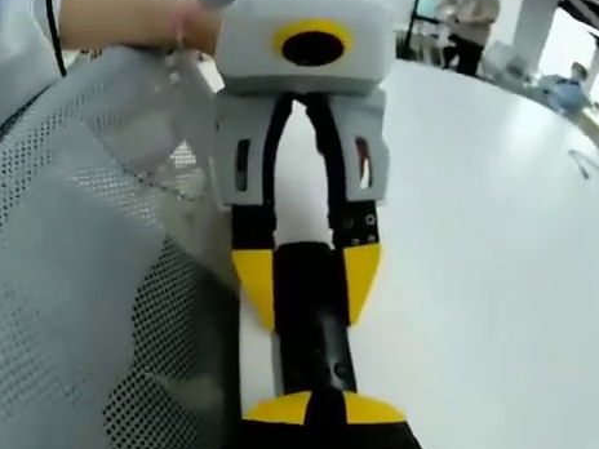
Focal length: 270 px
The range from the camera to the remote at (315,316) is 139 mm.
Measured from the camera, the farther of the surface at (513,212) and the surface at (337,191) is the surface at (513,212).
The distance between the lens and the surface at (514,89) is 1689 mm.
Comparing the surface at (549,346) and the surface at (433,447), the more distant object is the surface at (549,346).
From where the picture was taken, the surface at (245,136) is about 131 mm away.
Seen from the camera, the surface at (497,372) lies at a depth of 121 mm.
